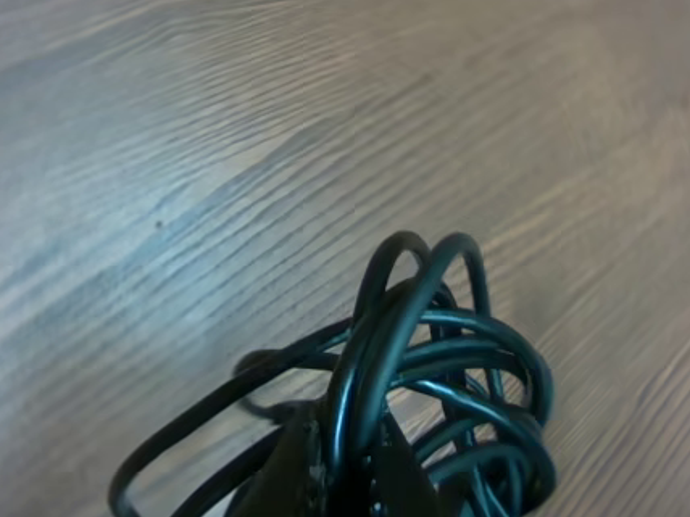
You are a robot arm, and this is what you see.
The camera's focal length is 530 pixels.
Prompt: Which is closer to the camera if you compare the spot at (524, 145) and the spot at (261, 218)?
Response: The spot at (261, 218) is closer.

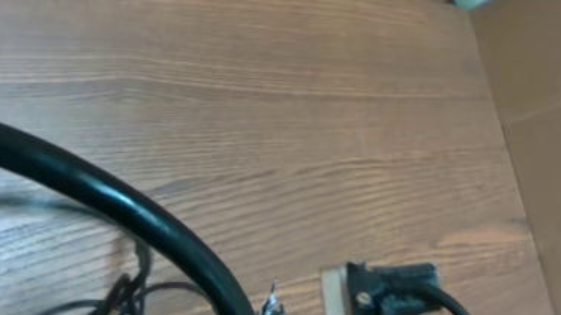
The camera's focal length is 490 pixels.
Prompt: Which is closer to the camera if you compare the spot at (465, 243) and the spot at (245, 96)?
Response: The spot at (245, 96) is closer.

